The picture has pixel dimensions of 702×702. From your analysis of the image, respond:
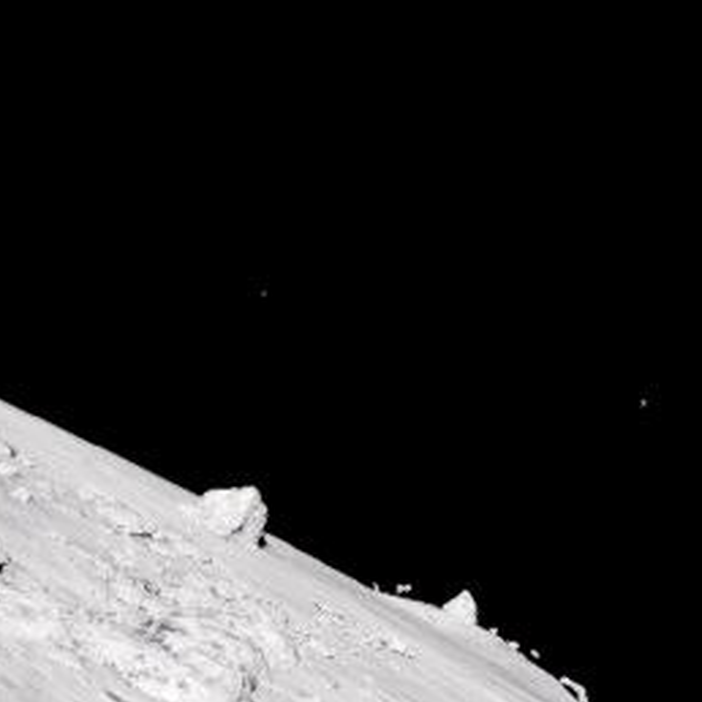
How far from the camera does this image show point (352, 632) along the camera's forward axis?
97.6 ft

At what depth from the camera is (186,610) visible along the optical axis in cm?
2266

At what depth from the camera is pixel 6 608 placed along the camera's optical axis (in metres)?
17.9

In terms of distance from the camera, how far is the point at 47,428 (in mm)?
46118

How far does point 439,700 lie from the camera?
26891 mm

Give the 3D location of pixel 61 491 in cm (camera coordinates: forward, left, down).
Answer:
(3025, 964, 507)

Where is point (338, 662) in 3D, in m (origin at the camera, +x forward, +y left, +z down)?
(25.68, 0.33, 9.72)

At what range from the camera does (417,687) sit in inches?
1075

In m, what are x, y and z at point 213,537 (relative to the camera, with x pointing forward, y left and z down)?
(35.95, 5.54, 8.02)

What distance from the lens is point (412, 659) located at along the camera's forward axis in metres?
31.0

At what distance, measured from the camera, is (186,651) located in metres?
19.2

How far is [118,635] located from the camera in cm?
1901
